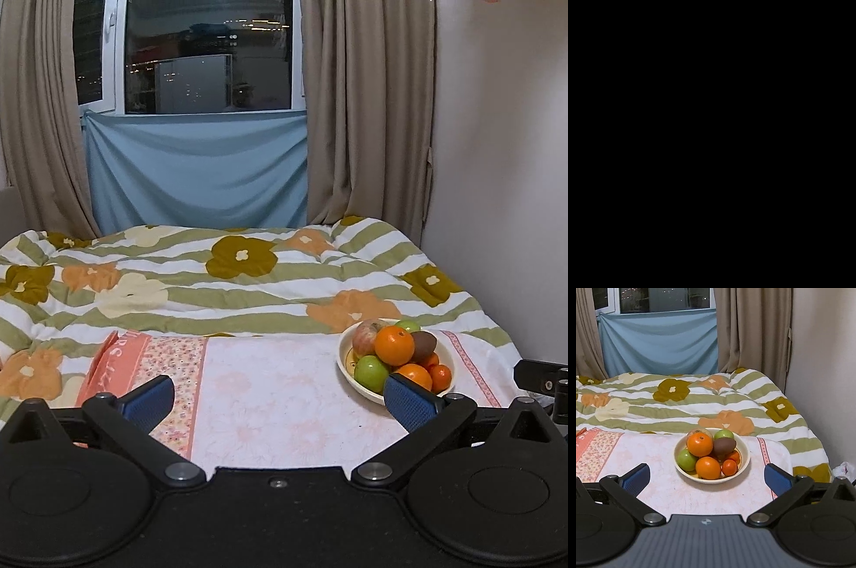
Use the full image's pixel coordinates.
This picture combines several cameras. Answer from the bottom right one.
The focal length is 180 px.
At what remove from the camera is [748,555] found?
41 millimetres

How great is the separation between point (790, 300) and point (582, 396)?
5.814 feet

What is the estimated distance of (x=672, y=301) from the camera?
129.7cm

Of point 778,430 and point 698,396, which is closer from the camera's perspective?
point 778,430

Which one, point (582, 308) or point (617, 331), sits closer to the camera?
point (582, 308)

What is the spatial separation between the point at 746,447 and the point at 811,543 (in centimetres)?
43.9

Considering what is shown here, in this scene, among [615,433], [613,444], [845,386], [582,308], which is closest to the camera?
[613,444]

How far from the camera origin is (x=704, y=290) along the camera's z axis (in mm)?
1269

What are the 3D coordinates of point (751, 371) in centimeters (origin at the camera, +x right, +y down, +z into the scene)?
(26.7, -41.4, 127.4)

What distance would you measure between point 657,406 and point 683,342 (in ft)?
2.636

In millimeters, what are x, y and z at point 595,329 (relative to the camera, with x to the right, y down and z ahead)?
(-1088, -907, 1203)

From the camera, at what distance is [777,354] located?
143.9 centimetres

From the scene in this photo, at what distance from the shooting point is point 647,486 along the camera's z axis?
401mm

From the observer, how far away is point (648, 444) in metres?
0.527

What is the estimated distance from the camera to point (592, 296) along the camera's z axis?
3.265 ft

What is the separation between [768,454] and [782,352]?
3.985 ft

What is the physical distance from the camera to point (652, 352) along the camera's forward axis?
1523 millimetres
